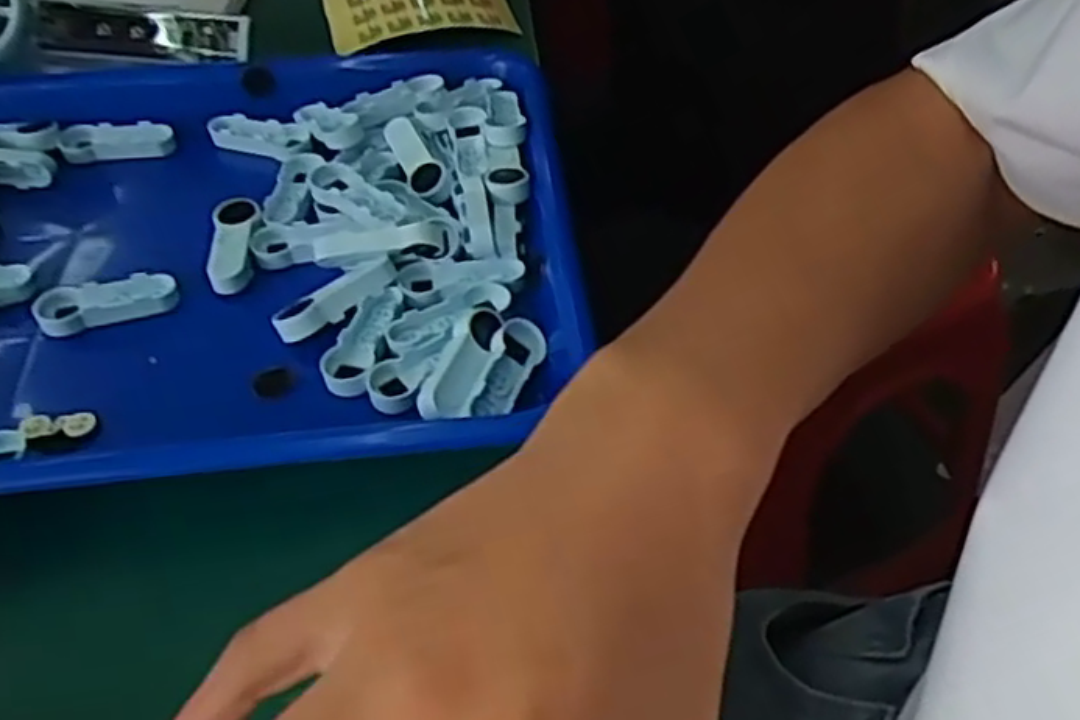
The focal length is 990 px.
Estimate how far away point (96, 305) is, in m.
0.38
